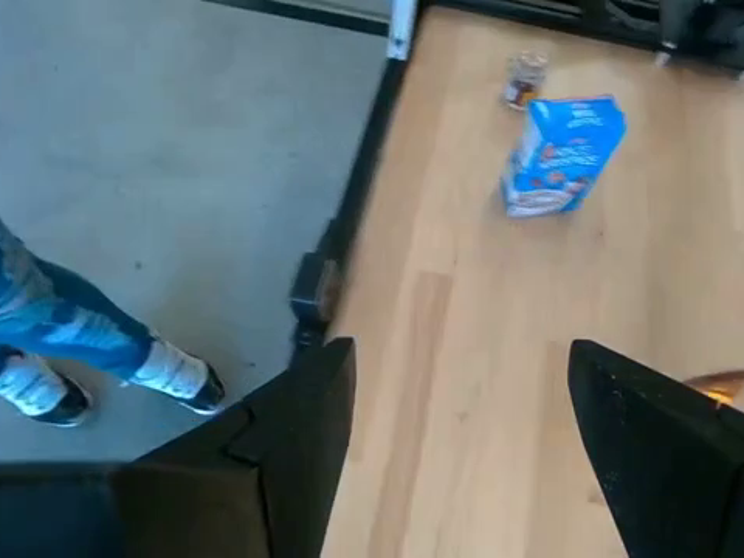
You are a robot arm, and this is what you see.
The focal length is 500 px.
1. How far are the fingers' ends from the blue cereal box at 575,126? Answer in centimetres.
34.4
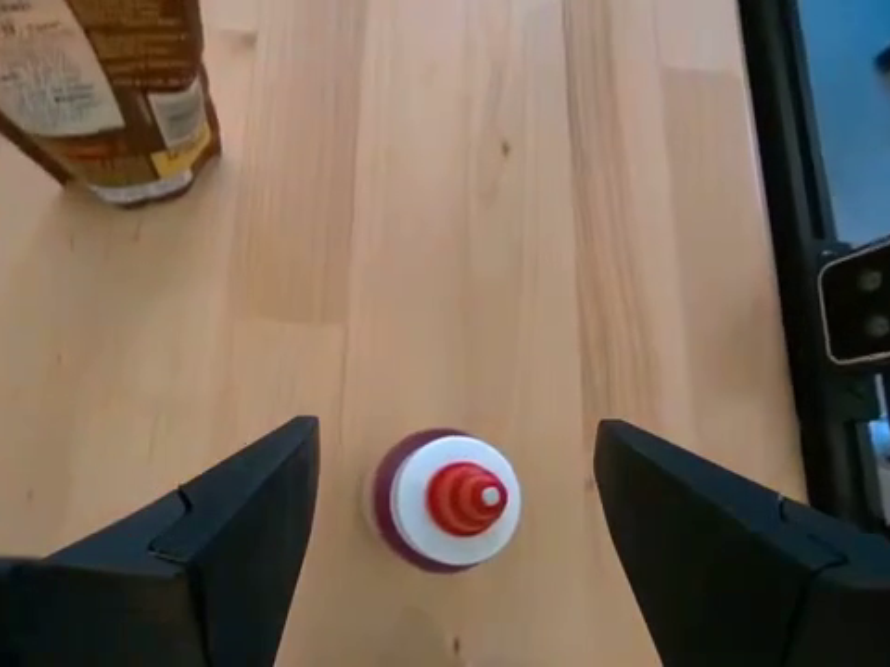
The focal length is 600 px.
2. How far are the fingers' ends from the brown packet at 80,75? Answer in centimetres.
15.4
